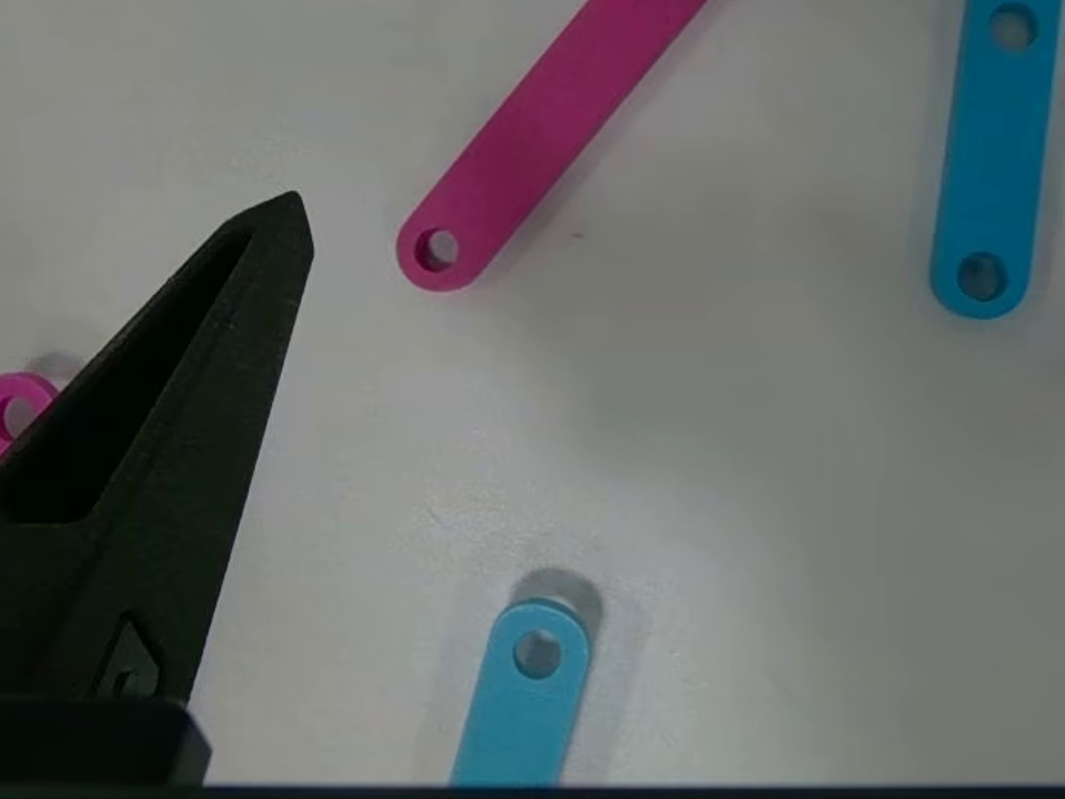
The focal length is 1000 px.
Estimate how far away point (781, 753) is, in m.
0.199
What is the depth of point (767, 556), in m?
0.203
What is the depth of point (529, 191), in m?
0.204
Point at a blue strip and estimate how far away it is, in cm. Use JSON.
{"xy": [1001, 105], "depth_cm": 19.8}
